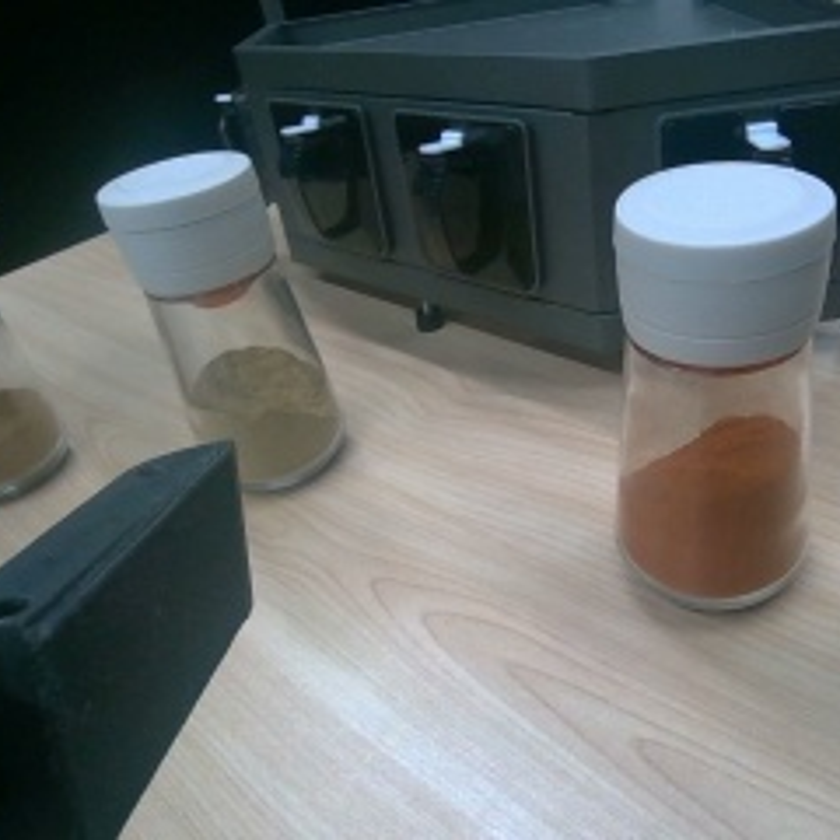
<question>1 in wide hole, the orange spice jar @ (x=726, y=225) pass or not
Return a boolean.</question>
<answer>False</answer>
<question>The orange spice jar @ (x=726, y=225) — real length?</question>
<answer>5.6 in</answer>
